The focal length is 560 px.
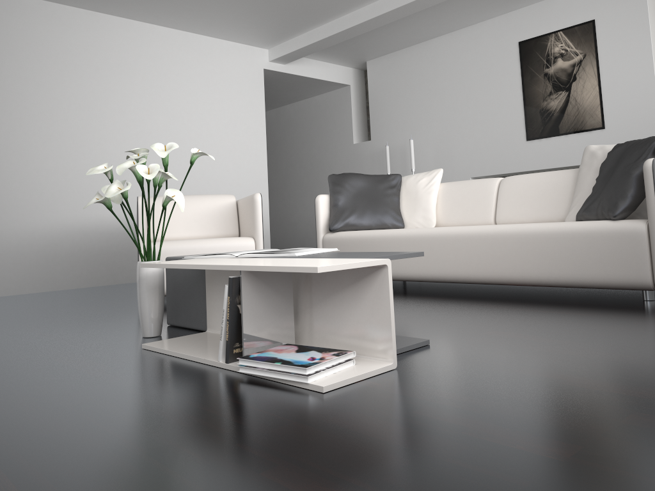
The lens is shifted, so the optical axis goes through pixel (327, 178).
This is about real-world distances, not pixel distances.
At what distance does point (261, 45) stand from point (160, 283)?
4444 mm

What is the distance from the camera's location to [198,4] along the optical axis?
515cm

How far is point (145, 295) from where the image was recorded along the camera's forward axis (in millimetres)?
2310

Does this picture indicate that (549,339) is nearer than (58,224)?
Yes

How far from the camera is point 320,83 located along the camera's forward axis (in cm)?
722

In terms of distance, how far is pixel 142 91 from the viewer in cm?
542

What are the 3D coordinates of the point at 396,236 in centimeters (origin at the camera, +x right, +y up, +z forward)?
(44, -37, 357)

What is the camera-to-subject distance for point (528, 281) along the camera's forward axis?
2.95 meters

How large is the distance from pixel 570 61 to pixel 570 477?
16.4 ft

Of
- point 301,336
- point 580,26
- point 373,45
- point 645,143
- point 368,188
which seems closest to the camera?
point 301,336

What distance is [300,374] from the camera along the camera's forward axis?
4.83 ft

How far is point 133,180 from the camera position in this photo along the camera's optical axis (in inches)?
207

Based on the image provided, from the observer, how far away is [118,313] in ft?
10.2

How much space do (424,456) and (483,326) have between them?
4.19 feet

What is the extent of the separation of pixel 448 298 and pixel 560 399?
180 centimetres

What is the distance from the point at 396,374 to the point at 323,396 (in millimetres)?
258

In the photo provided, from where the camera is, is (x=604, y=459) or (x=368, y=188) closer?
(x=604, y=459)

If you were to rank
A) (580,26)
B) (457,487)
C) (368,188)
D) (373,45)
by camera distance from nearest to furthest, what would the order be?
(457,487) < (368,188) < (580,26) < (373,45)

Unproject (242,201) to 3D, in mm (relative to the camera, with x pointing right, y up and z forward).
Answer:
(-606, -169, 3994)

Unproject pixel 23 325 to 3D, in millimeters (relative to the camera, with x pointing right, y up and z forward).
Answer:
(-1533, -744, 2845)

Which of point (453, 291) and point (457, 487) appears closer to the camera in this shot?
point (457, 487)

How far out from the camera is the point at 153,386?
1.56 metres

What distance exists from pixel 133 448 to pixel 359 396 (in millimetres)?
530
